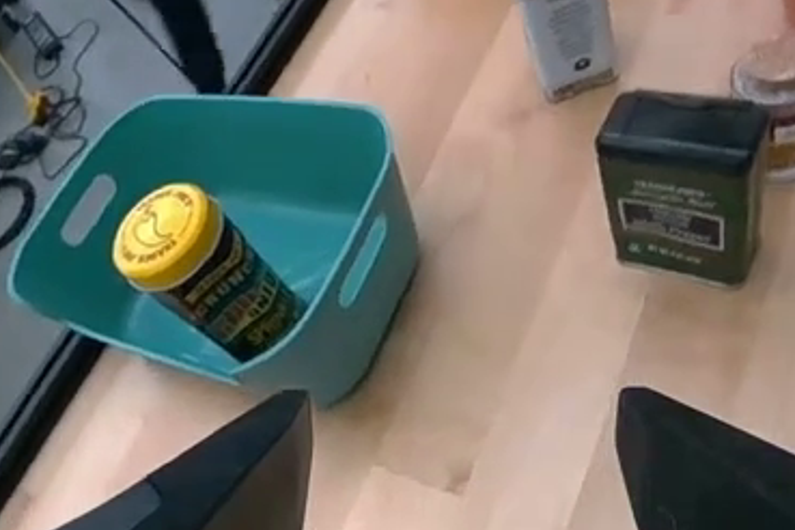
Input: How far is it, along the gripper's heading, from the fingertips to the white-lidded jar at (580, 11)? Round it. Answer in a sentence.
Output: The approach depth from the fingertips to the white-lidded jar at (580, 11) is about 28 cm.
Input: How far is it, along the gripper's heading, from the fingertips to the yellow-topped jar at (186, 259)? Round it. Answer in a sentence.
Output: The approach depth from the fingertips to the yellow-topped jar at (186, 259) is about 18 cm.
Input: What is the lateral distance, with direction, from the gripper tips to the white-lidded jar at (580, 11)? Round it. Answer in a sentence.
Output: Measured sideways from the fingers, the position of the white-lidded jar at (580, 11) is 8 cm right.
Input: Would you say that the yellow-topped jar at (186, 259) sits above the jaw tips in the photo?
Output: Yes.
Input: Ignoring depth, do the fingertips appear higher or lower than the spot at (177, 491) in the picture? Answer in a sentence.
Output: The fingertips are higher in the picture.
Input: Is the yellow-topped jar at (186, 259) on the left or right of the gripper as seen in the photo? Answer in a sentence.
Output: With the gripper as reference, the yellow-topped jar at (186, 259) sits to the left.
